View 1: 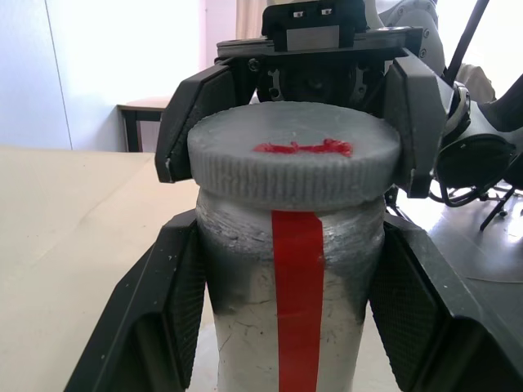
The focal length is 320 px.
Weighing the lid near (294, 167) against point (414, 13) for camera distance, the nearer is the lid near (294, 167).
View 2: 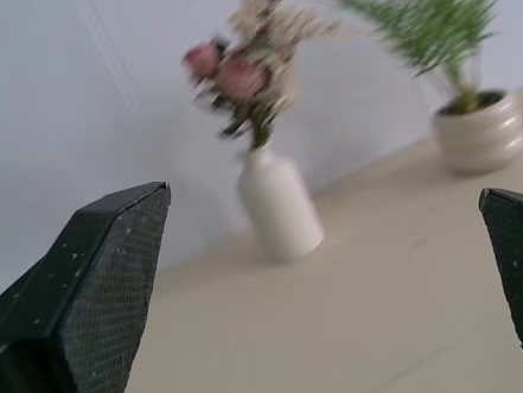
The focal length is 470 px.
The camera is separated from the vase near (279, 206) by 23 inches.
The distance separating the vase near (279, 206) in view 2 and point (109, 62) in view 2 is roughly 13 inches.
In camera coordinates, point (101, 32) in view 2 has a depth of 26 inches.
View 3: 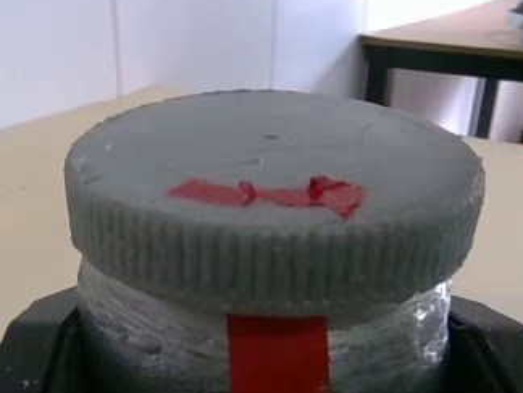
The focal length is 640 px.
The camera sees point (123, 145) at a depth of 3 inches.
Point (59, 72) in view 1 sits 34 inches from the camera.
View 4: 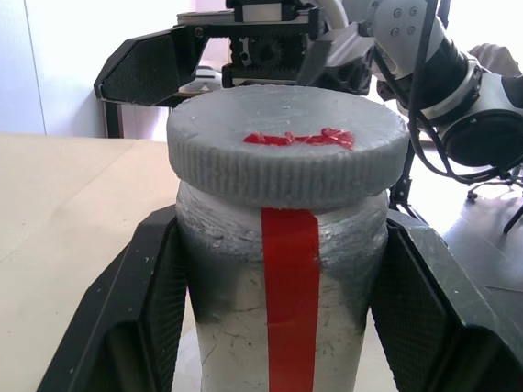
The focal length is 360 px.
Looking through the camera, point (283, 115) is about 3 inches away.
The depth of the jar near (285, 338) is 3 inches.
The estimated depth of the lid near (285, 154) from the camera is 2 inches.
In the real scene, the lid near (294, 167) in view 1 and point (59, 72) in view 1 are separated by 40 inches, point to point.
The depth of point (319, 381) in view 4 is 3 inches.
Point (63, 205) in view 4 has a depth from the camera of 17 inches.
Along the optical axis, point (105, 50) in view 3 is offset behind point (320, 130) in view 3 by 29 inches.
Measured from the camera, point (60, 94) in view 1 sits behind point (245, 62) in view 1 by 29 inches.
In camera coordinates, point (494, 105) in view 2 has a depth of 22 inches.
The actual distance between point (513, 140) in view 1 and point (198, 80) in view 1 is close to 12 inches.
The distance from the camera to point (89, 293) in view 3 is 3 inches.
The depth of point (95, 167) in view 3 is 3 inches.
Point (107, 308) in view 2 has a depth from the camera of 3 inches.
